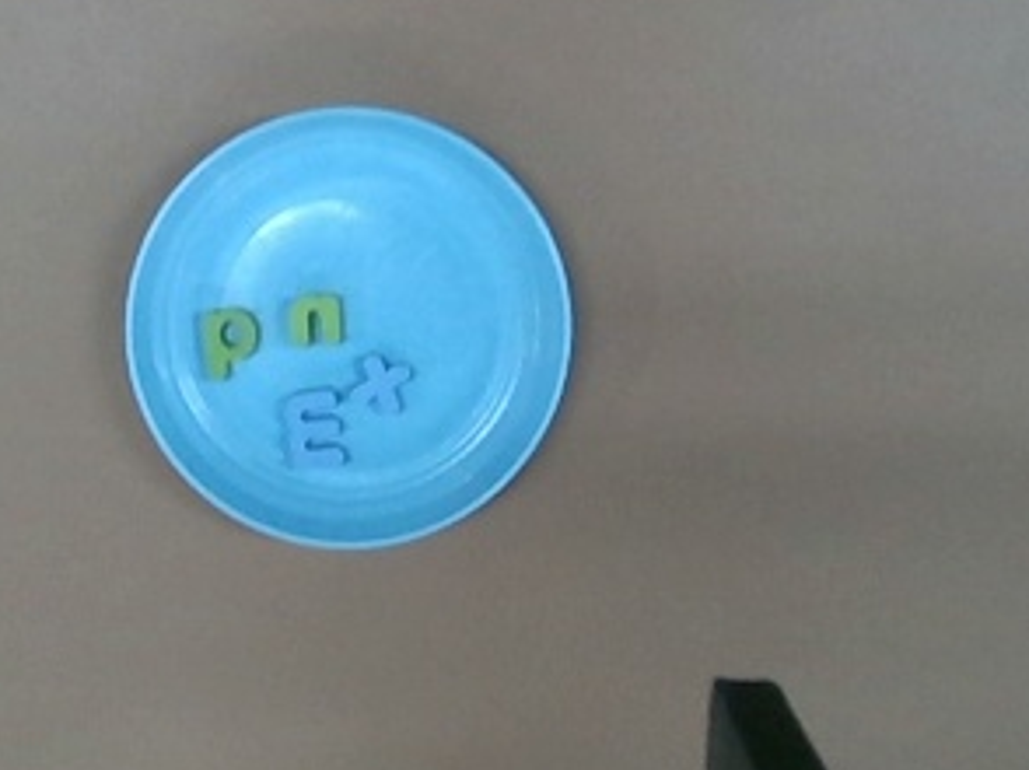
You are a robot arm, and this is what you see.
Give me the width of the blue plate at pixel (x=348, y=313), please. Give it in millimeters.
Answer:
199
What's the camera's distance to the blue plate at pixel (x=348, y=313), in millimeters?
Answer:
630
